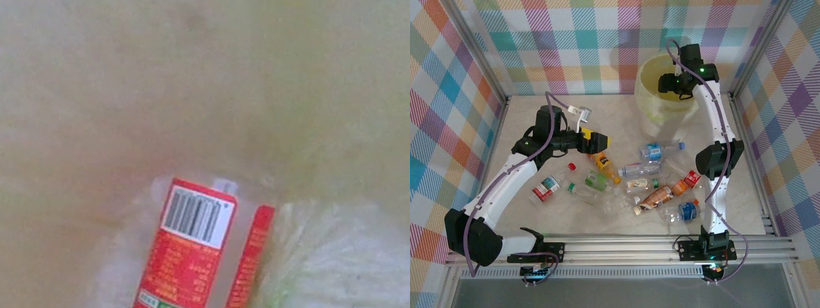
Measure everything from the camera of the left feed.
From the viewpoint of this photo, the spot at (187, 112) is 0.248 m away.
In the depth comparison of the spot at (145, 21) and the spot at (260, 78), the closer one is the spot at (145, 21).
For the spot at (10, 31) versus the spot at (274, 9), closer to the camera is the spot at (10, 31).
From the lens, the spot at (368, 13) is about 0.186 m away.
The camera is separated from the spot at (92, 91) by 0.213 m.
